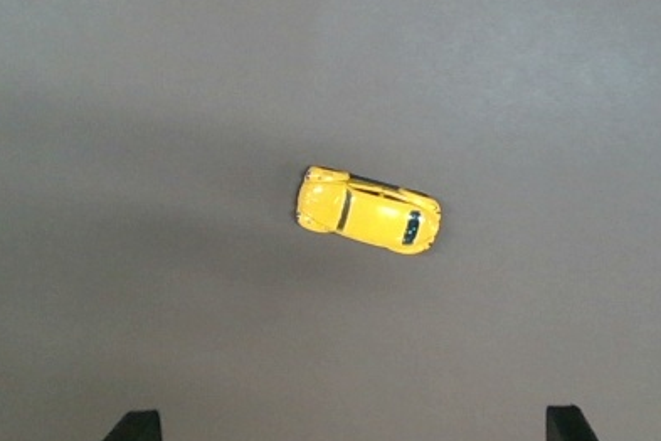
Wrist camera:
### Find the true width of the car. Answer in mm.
44

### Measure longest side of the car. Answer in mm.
103

